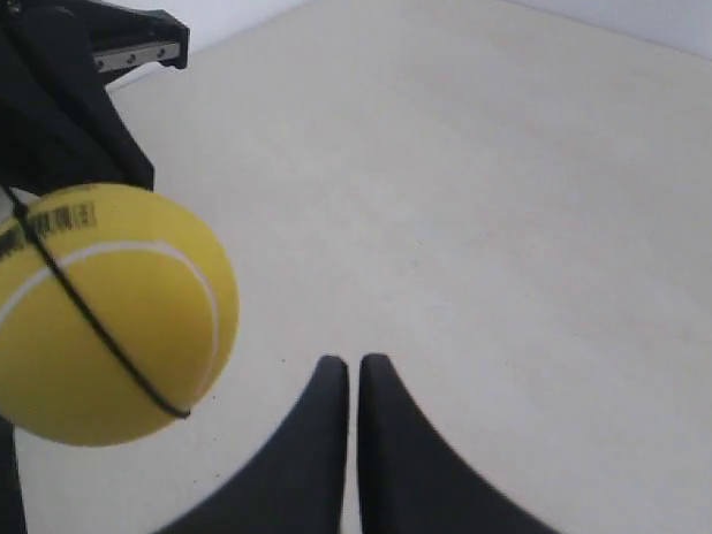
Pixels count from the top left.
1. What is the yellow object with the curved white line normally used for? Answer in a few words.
Playing tennis
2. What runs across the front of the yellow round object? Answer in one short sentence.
A thin black strip runs across the front of the yellow round object.
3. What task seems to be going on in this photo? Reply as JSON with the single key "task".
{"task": "handling a ball"}
4. How far into the scene is the spot at (659, 14), counting from the camera? Reply in plain English.
The estimated depth of the spot at (659, 14) from the camera is 59.3 centimetres.
5. What is the distance between the camera and the point at (389, 206)? Reply in plain English.
The point at (389, 206) appears at a camera distance of 51.1 centimetres.
6. In terms of depth, which comes first from the camera: the point at (483, 114) or the pale bench at (509, 221)? Reply in plain English.
In the depth comparison of the point at (483, 114) and the pale bench at (509, 221), the closer one is the pale bench at (509, 221).
